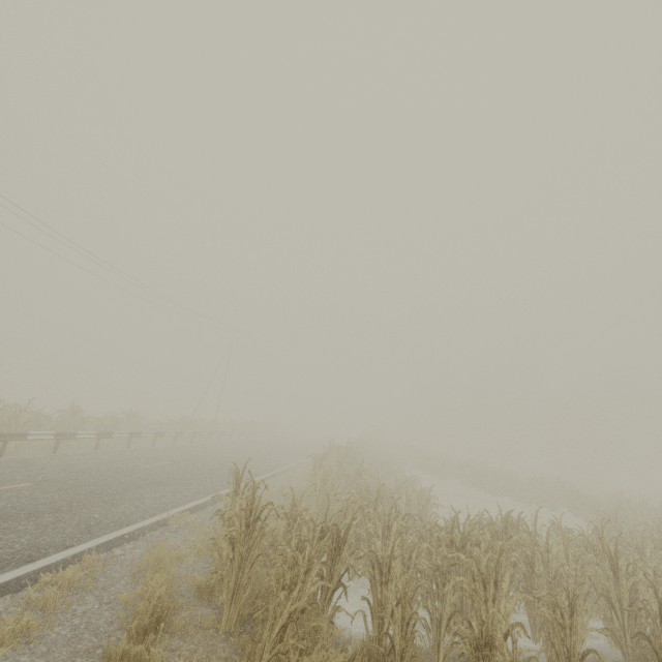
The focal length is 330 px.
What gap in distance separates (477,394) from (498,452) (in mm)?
9284

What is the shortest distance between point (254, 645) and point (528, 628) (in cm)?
577

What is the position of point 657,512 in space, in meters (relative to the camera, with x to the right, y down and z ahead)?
(16.10, 8.95, 16.33)

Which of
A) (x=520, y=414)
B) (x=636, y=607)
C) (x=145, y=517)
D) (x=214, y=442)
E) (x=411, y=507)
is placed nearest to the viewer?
(x=636, y=607)

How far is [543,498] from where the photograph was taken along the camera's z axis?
20672 mm

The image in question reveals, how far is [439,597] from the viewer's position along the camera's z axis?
488 centimetres

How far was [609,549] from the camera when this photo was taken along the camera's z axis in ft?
19.2

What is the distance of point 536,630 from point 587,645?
1227 millimetres

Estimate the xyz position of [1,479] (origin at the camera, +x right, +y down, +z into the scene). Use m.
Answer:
(-8.39, 3.78, 8.43)

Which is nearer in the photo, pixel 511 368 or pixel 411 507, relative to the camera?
pixel 411 507

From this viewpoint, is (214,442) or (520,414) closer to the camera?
(214,442)

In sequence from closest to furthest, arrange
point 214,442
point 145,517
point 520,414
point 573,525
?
point 145,517 < point 573,525 < point 214,442 < point 520,414

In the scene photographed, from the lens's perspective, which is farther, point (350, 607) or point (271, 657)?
point (350, 607)

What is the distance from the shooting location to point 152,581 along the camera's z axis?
14.3 feet

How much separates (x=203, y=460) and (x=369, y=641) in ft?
43.3

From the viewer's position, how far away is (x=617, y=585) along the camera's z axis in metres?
5.66

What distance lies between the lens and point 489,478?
901 inches
